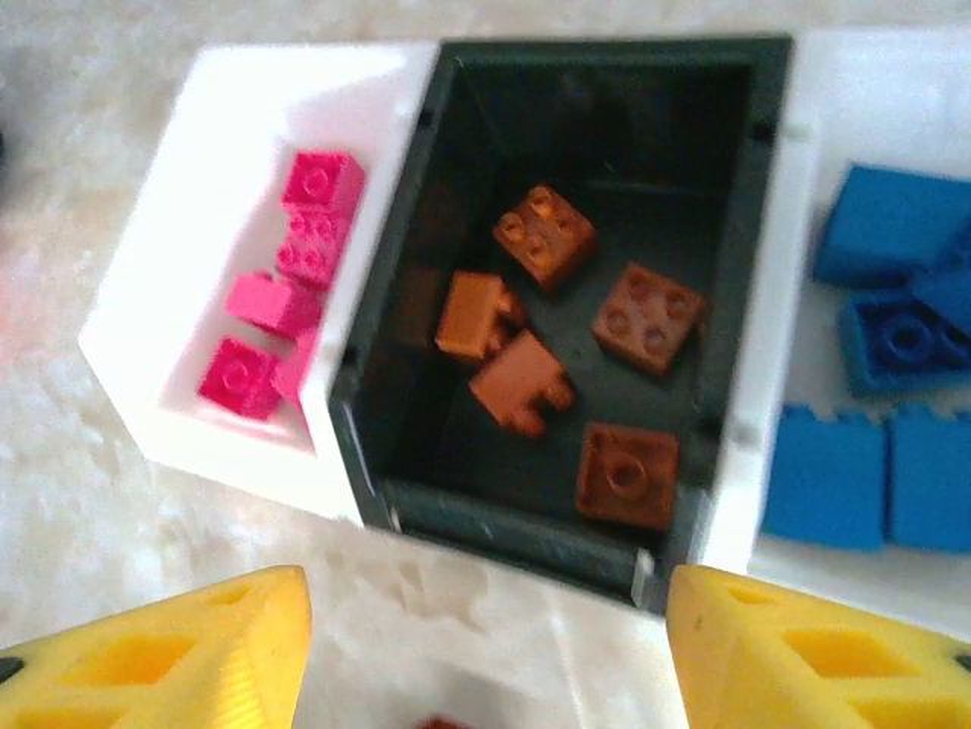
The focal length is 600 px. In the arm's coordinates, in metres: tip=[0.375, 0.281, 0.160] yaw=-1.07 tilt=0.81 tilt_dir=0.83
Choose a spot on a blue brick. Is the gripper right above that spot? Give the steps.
Blue brick: at (827, 482)
Going straight down, the gripper lands at: (599, 577)
Offset right in the image: about 0.071 m
Offset up in the image: about 0.028 m
Image right, in the arm's axes = (cos(yaw), sin(yaw)) = (cos(-1.07), sin(-1.07)) = (0.480, -0.877)
Image up, in the arm's axes = (-sin(yaw), cos(yaw)) = (0.877, 0.480)
Move = offset right * image right + offset up * image up = 0.071 * (0.480, -0.877) + 0.028 * (0.877, 0.480) = (0.059, -0.049) m
Goal = tip + move = (0.375, 0.281) + (0.059, -0.049) = (0.434, 0.232) m
Length of the move = sqrt(0.059^2 + (-0.049)^2) = 0.077 m
Lined up (within 0.02 m)? 0.077 >= 0.02, so no
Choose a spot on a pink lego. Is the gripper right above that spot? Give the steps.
Pink lego: at (237, 386)
Going straight down, the gripper lands at: (599, 577)
Offset right in the image: about -0.163 m
Offset up in the image: about 0.083 m
Image right, in the arm's axes = (cos(yaw), sin(yaw)) = (cos(-1.07), sin(-1.07)) = (0.480, -0.877)
Image up, in the arm's axes = (-sin(yaw), cos(yaw)) = (0.877, 0.480)
Move = offset right * image right + offset up * image up = -0.163 * (0.480, -0.877) + 0.083 * (0.877, 0.480) = (-0.005, 0.183) m
Goal = tip + move = (0.375, 0.281) + (-0.005, 0.183) = (0.370, 0.464) m
Length of the move = sqrt((-0.005)^2 + 0.183^2) = 0.183 m
Lined up (within 0.02 m)? 0.183 >= 0.02, so no
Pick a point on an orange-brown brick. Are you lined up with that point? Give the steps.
Orange-brown brick: at (551, 239)
Going straight down, the gripper lands at: (599, 577)
Offset right in the image: about -0.013 m
Offset up in the image: about 0.132 m
Image right, in the arm's axes = (cos(yaw), sin(yaw)) = (cos(-1.07), sin(-1.07)) = (0.480, -0.877)
Image up, in the arm's axes = (-sin(yaw), cos(yaw)) = (0.877, 0.480)
Move = offset right * image right + offset up * image up = -0.013 * (0.480, -0.877) + 0.132 * (0.877, 0.480) = (0.110, 0.075) m
Goal = tip + move = (0.375, 0.281) + (0.110, 0.075) = (0.485, 0.356) m
Length of the move = sqrt(0.110^2 + 0.075^2) = 0.133 m
Lined up (within 0.02 m)? 0.133 >= 0.02, so no
